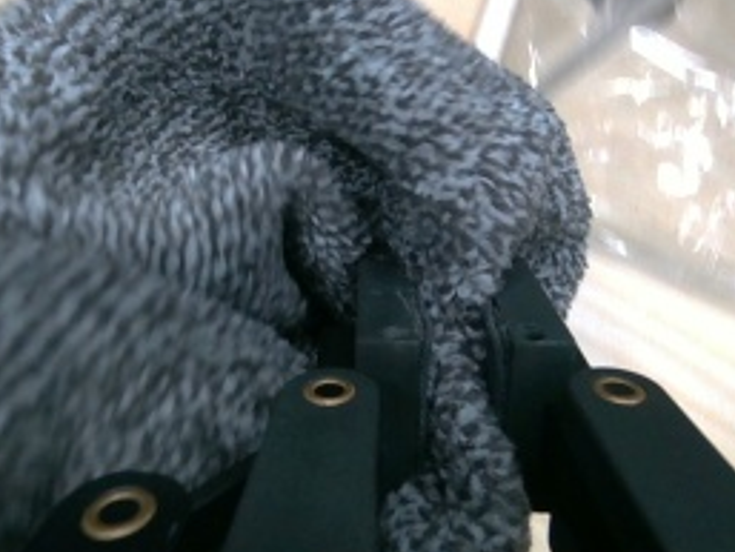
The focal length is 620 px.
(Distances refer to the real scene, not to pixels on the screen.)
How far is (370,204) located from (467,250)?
17 mm

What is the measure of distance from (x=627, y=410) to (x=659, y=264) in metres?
0.172

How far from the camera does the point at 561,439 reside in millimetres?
72

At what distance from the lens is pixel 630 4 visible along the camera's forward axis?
0.254m

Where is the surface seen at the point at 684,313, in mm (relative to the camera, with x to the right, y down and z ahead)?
(112, 13, 217)

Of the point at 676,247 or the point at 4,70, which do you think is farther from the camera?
the point at 676,247

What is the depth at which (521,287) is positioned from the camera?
90 mm

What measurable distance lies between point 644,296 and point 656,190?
0.043 meters

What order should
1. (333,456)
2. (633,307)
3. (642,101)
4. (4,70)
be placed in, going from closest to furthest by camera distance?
(333,456)
(4,70)
(633,307)
(642,101)

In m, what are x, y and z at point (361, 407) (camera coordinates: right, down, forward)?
(-0.001, 0.015, 0.070)

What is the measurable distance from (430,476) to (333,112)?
0.172 feet

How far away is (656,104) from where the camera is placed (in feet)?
0.790

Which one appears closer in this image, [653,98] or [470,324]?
[470,324]

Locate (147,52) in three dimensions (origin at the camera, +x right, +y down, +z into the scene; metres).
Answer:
(-0.032, -0.032, 0.089)

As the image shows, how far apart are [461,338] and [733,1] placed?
0.871 ft

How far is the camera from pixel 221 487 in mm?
68

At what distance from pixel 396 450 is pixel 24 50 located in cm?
7.4

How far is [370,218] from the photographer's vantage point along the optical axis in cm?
9.7

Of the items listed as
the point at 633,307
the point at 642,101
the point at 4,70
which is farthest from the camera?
the point at 642,101

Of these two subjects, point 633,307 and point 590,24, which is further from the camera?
point 590,24

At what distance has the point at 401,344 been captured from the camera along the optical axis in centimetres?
7.8

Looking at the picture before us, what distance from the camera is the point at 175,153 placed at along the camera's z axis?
9.4 cm

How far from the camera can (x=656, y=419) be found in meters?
0.066
